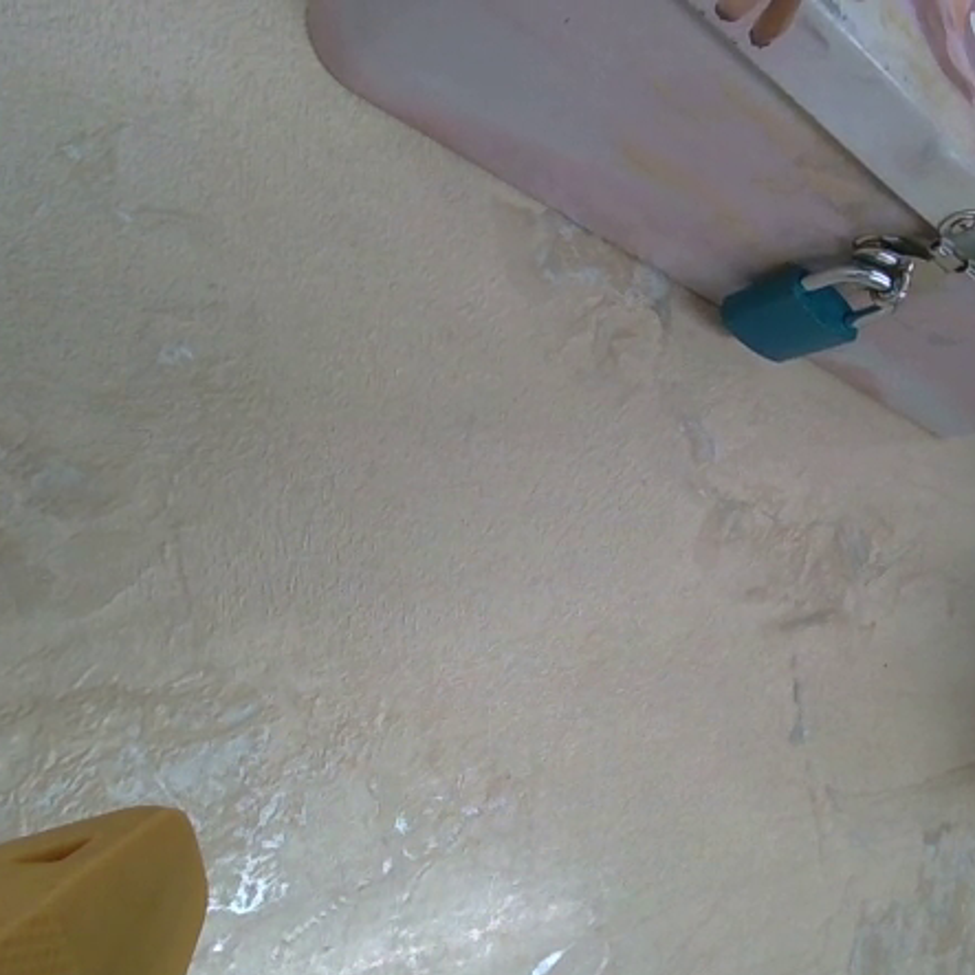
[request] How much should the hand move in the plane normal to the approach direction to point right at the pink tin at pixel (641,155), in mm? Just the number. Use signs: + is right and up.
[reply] (5, 63)
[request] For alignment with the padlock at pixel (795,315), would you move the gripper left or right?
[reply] right
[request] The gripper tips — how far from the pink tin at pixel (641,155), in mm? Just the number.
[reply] 133
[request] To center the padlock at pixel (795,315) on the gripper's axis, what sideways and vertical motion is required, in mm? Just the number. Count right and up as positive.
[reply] (43, 26)
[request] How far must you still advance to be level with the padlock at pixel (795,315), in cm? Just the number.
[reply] 13.9
